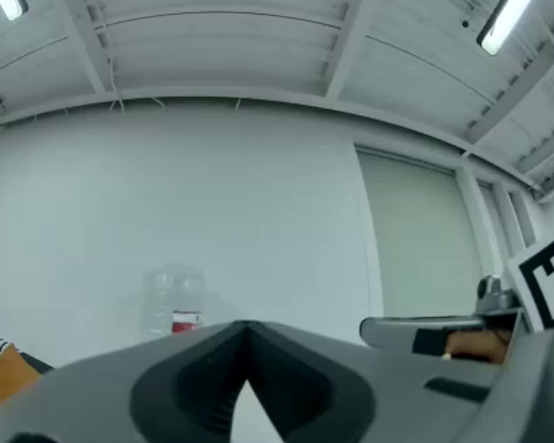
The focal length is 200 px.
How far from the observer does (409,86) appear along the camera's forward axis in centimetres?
146.6

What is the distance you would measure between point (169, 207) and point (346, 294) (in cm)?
115.3

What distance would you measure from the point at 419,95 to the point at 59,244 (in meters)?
3.062

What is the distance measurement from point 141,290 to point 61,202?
3.054 feet

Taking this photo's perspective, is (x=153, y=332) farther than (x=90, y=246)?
No

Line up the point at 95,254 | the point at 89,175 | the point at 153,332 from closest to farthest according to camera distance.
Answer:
the point at 153,332
the point at 95,254
the point at 89,175

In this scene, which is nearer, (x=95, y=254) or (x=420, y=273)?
(x=95, y=254)

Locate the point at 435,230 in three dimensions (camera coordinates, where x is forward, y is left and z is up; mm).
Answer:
(1677, -1477, -76)

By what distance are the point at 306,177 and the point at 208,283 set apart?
920 mm

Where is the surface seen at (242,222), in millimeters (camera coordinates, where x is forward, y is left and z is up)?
(1149, 200, -4)

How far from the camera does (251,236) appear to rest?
1.125m

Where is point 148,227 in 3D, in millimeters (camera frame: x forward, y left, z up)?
(1020, 737, -34)

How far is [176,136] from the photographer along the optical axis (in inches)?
51.58

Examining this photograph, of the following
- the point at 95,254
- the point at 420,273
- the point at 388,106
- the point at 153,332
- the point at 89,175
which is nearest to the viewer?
the point at 153,332

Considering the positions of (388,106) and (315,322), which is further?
(388,106)

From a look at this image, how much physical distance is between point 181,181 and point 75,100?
1404mm

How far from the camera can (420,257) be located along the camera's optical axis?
1516mm

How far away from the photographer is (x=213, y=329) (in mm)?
91

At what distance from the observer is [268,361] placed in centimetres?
8.2

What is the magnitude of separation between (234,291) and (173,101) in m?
1.629

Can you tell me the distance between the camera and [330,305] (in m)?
1.068

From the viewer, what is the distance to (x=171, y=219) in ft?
3.501

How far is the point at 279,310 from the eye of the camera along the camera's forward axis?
1.001m
